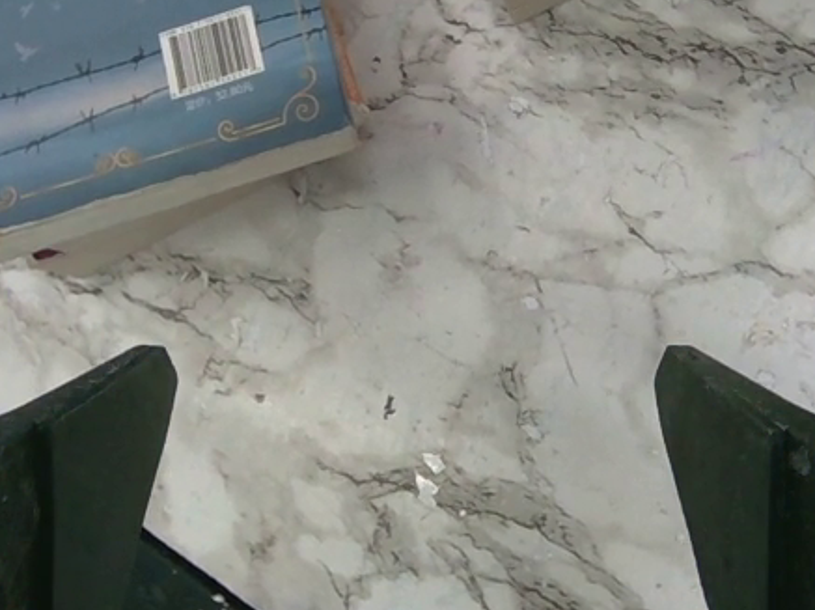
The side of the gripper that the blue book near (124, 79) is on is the left.
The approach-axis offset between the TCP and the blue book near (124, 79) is one hundred twenty-four millimetres.
